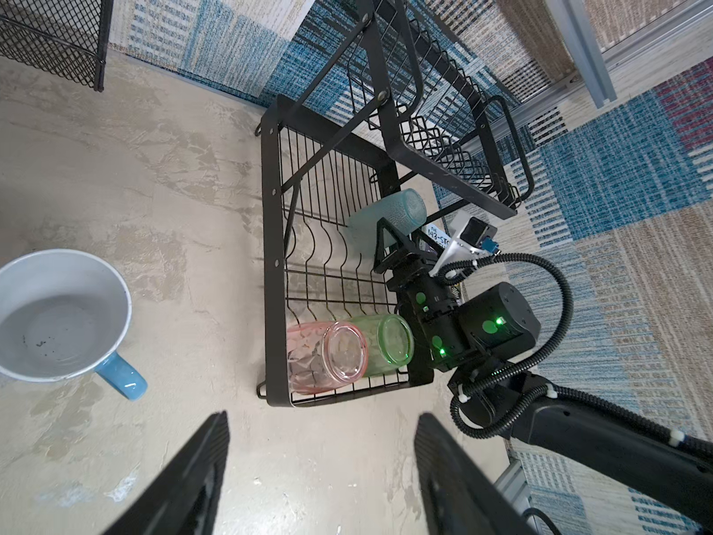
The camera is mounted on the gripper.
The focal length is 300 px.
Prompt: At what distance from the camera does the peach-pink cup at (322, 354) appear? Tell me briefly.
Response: Roughly 311 mm.

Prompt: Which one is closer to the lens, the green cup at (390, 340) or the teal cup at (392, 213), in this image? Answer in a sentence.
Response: The closer one is the green cup.

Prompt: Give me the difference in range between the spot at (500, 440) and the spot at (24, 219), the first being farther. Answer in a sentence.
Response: The spot at (500, 440) sits 478 mm further back.

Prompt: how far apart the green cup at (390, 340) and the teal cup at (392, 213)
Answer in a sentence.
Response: It comes to 189 mm.

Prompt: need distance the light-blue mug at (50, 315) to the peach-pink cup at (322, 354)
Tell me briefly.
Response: Best guess: 254 mm.

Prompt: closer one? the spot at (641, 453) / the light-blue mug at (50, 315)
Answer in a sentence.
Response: The light-blue mug at (50, 315) is nearer the lens.

